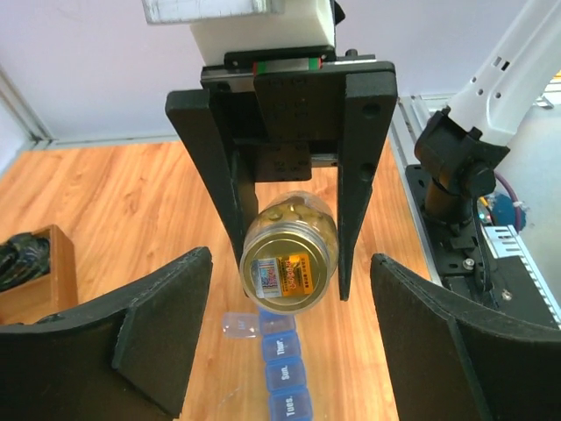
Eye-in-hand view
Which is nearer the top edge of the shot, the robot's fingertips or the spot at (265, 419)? The robot's fingertips
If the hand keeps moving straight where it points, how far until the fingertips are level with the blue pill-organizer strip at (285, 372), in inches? About 0.6 in
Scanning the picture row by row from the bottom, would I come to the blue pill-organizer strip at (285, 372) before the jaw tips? Yes
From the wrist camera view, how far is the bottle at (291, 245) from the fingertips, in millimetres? About 8 mm
